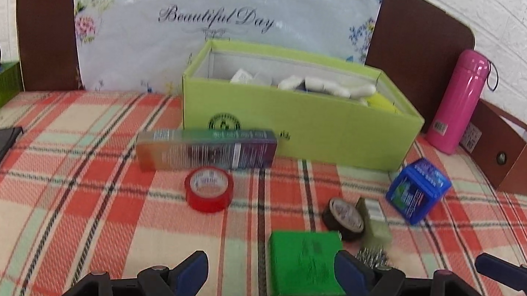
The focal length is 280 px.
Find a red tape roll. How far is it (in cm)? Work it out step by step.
Pixel: (207, 185)
Edge pixels: (185, 189), (232, 189)
Size in the image = 232 - 185 = 47 px
Physical size: about 4.4 cm
Depth = focal length * physical size / size in the image = 280 * 4.4 / 47 = 26.2 cm
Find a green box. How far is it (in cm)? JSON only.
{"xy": [316, 127], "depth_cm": 29.7}
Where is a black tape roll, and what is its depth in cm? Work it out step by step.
Pixel: (341, 217)
Edge pixels: (327, 206), (363, 233)
Size in the image = sqrt((363 - 327)^2 + (233 - 206)^2) = 45 px
Physical size: about 4.3 cm
Depth = focal length * physical size / size in the image = 280 * 4.3 / 45 = 26.8 cm
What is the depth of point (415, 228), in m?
0.289
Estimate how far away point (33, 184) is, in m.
0.223
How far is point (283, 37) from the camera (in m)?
0.368
